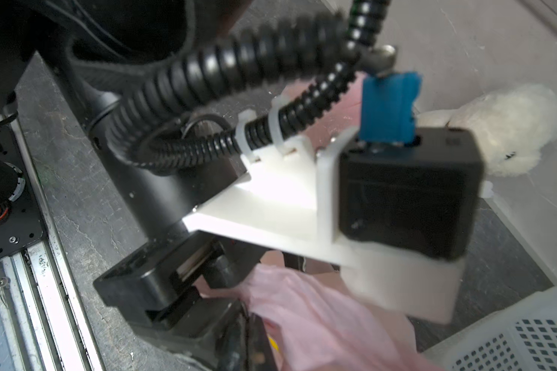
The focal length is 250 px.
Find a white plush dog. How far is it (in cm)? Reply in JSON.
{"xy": [515, 120], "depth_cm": 29.5}
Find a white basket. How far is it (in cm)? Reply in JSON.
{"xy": [543, 354], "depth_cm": 38.3}
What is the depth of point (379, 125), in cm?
7.1
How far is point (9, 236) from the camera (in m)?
0.36
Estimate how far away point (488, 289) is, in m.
0.44
